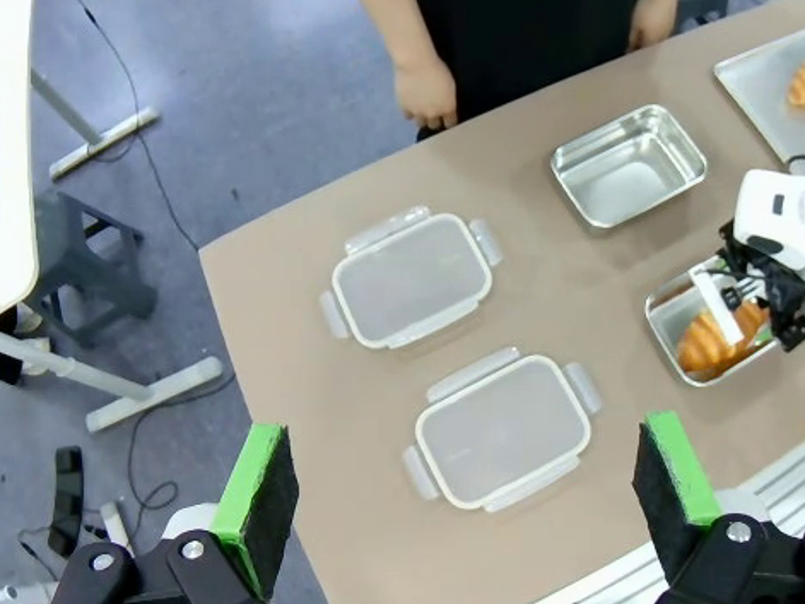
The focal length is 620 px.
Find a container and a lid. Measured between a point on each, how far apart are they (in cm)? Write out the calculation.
Container: pixel (624, 168), depth ≈ 82.4 cm
Lid: pixel (513, 425), depth ≈ 71.1 cm
Offset across the image ≈ 35.8 cm
Depth offset = 82.4 − 71.1 = 11.3 cm
Distance = √(offset across the image² + depth offset²) = √(35.8² + 11.3²) = 37.5 cm
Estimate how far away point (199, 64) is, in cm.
210.1
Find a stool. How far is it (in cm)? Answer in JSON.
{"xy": [69, 262], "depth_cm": 142.1}
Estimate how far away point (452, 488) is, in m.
0.689
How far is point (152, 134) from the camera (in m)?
1.999
